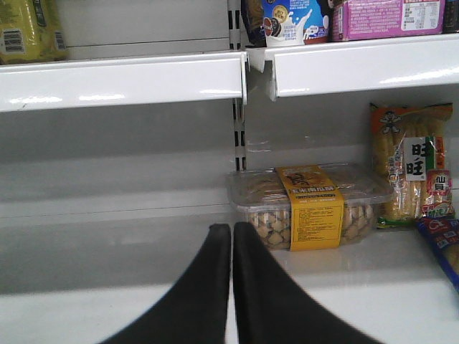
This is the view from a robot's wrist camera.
### Based on this wrist cam shot, is the yellow label at (316, 198) left of where the TCP is now? Answer in JSON.
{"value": false}

### remaining fingertip advance to the yellow label at (316, 198)? Measure in inches. Answer in JSON.
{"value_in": 13.4}

